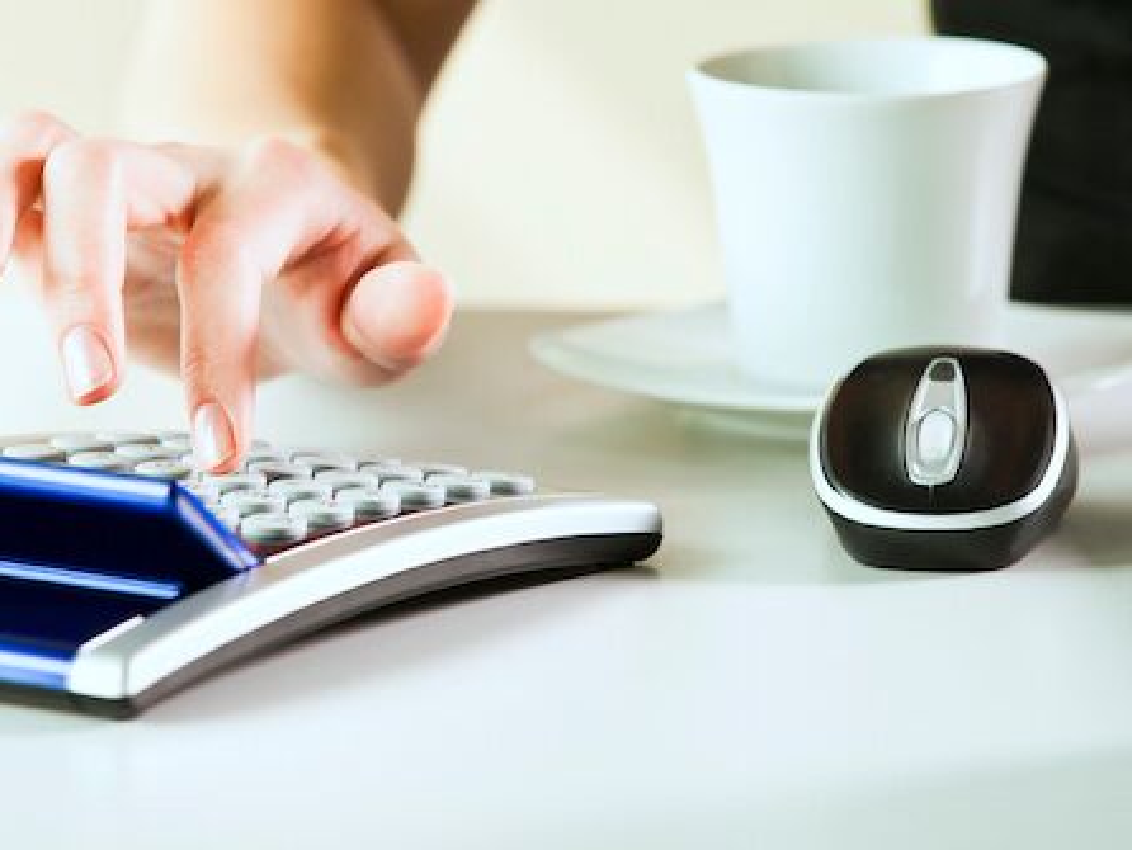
**For this image, determine the depth of the black mouse seen at (942, 457). Answer in centimeters. Round it. Format: JSON**
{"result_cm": 78}

**What's the depth to the white saucer (centimeters)? Round it. Format: JSON**
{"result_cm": 89}

**Which is the more distant of the spot at (272, 635) and the spot at (783, 376)? Format: JSON**
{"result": "spot at (783, 376)"}

**Depth of the white ceramic cup from the viewer (centimeters)? Round it. Format: JSON**
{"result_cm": 87}

